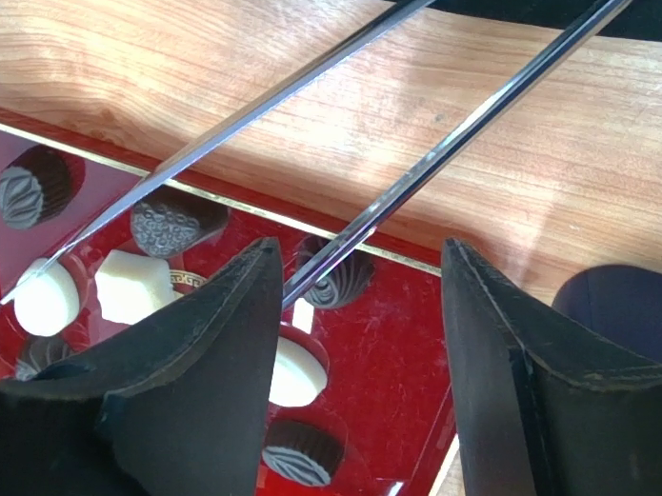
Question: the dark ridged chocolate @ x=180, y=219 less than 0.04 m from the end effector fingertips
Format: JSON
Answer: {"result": false}

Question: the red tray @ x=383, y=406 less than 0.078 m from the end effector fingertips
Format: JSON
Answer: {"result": false}

